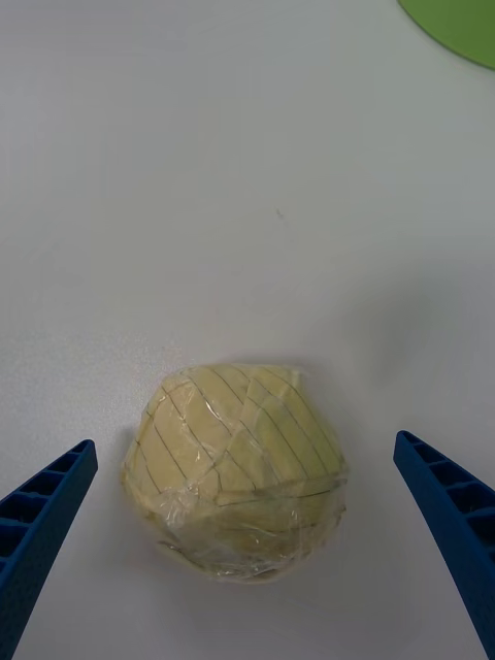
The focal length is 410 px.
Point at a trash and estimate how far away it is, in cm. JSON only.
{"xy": [239, 468], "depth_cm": 10.0}
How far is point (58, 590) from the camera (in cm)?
15.3
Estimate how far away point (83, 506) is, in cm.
15.8
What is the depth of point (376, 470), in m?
0.16
